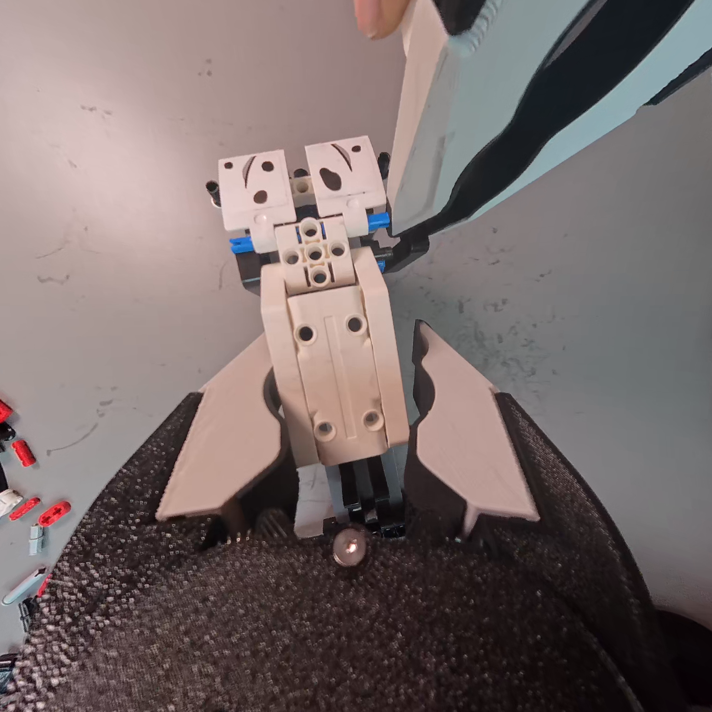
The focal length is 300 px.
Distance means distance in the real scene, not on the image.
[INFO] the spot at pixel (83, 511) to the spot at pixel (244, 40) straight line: 293mm
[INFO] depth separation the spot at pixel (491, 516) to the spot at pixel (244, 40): 118mm
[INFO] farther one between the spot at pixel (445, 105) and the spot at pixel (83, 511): the spot at pixel (83, 511)
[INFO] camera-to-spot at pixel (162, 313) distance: 176mm
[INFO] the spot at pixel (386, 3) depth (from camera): 65mm
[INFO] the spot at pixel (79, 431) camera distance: 173mm
